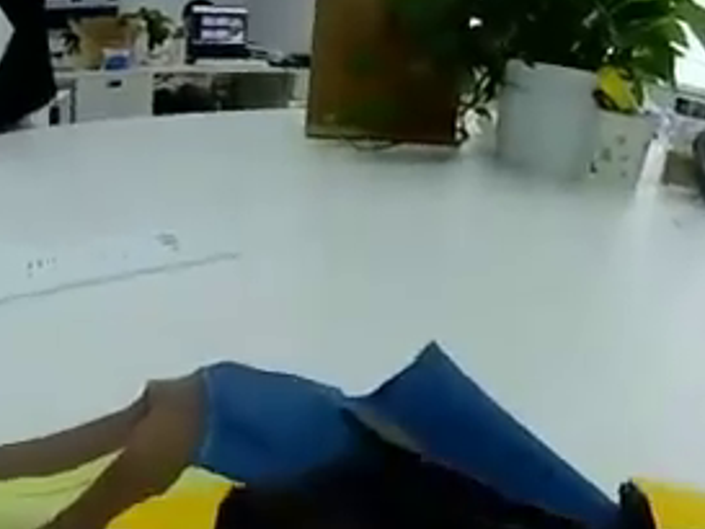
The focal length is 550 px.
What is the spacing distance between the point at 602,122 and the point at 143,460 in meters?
0.596

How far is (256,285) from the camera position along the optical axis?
27.8 centimetres

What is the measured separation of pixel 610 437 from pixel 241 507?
0.135 meters

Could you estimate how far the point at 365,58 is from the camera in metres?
0.682

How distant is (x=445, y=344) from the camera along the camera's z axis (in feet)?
0.767

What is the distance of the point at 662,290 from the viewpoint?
0.299 metres

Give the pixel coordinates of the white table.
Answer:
(680, 334)

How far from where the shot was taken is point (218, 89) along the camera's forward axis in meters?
3.425

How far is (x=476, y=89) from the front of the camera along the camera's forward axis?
68.7cm

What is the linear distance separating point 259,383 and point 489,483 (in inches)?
3.20

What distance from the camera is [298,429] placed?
0.520 ft

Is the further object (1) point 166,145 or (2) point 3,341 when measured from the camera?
(1) point 166,145

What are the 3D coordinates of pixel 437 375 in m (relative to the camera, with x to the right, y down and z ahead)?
(0.027, 0.036, 0.170)

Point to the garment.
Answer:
(215, 489)

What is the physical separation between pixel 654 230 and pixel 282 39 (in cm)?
463.2

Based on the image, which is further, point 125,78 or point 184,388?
point 125,78

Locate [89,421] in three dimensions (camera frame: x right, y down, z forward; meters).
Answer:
(-0.092, 0.053, 0.165)

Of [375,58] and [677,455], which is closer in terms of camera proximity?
[677,455]

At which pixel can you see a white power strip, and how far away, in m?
[9,274], 0.264 m

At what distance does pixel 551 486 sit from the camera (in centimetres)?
13.2
